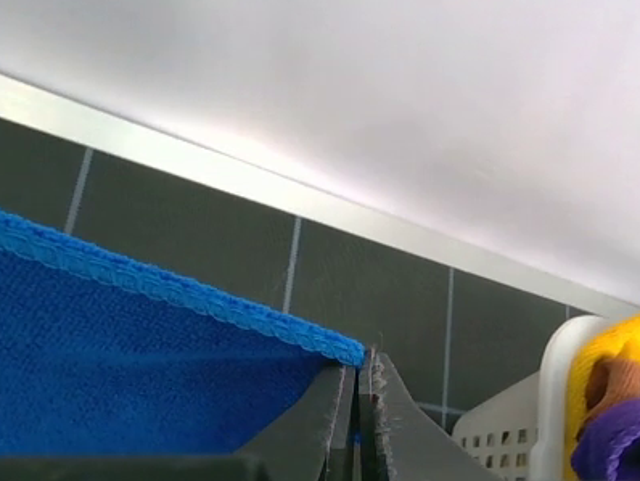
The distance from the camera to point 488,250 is 399 millimetres.
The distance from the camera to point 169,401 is 149 millimetres.
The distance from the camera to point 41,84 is 290 millimetres.
